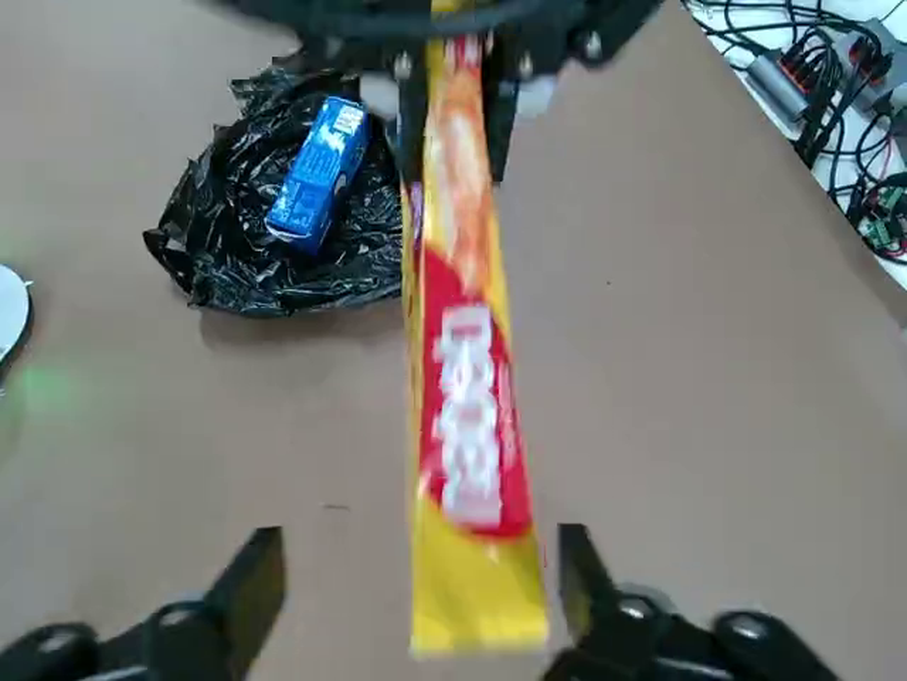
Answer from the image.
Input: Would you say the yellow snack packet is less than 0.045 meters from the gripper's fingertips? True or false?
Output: True.
